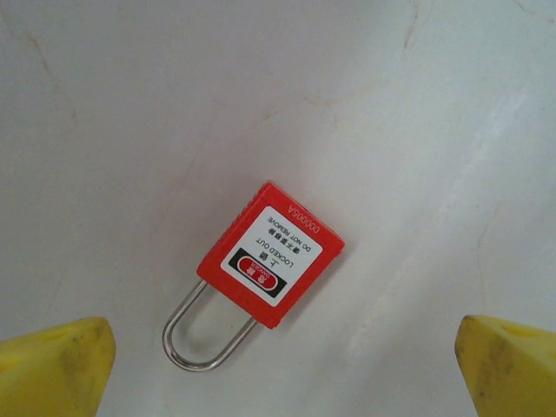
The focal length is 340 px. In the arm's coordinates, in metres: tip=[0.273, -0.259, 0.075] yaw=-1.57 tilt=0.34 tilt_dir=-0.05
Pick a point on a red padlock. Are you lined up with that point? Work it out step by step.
Red padlock: at (271, 252)
Spot straight below the gripper: (282, 288)
Gap right in the image: about -0.004 m
Gap up in the image: about 0.015 m
Image right, in the arm's axes = (cos(yaw), sin(yaw)) = (cos(-1.57), sin(-1.57)) = (0.001, -1.000)
Image up, in the arm's axes = (-sin(yaw), cos(yaw)) = (1.000, 0.001)
Move = gap right * image right + gap up * image up = -0.004 * (0.001, -1.000) + 0.015 * (1.000, 0.001) = (0.015, 0.004) m
New position = tip + move = (0.273, -0.259) + (0.015, 0.004) = (0.288, -0.255) m
Length of the move = sqrt(0.015^2 + 0.004^2) = 0.016 m
Lined up (within 0.02 m)? 0.016 < 0.02, so yes
